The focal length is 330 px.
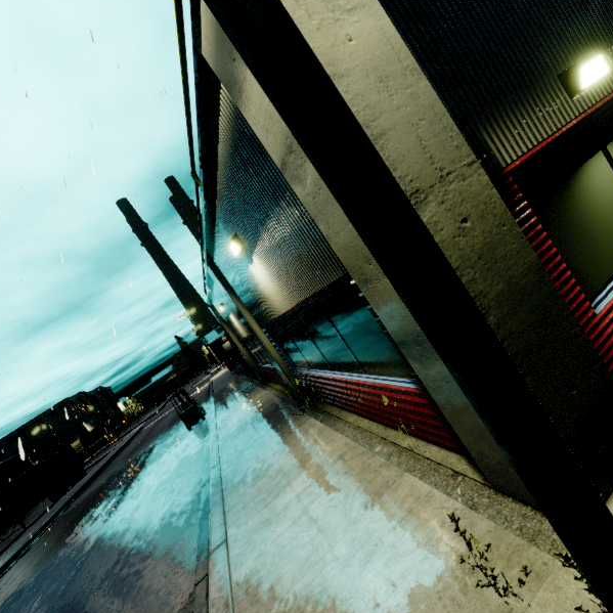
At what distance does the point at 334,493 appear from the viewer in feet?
14.9

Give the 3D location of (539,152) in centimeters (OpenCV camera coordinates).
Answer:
(217, -142, 303)

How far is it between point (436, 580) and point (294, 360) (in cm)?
687

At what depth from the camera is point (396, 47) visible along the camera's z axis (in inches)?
96.6

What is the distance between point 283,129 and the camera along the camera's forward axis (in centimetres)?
266

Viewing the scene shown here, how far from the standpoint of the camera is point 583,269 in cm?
315

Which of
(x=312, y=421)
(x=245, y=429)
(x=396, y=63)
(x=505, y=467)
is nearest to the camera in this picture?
(x=396, y=63)

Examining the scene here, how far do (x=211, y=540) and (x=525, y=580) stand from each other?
4.92 metres

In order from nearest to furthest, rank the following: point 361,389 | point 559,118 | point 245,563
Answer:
point 559,118, point 245,563, point 361,389

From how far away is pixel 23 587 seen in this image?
1106 cm

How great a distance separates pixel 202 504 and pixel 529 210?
8.64 metres

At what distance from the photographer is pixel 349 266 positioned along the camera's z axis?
3.05 meters

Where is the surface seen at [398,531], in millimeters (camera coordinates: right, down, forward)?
(948, 2312, 3288)

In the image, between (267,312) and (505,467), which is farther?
(267,312)

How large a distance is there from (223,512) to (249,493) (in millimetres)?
564

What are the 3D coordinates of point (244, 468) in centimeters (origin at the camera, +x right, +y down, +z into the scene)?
(-145, 378, 759)

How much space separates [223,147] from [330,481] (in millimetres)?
4991

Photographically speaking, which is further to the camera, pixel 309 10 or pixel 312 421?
pixel 312 421

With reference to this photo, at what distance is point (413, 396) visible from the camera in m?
4.00

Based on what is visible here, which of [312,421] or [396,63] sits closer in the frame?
[396,63]

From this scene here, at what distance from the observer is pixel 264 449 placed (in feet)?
25.8

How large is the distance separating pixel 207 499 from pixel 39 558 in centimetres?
1197

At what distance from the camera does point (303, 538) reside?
409 cm
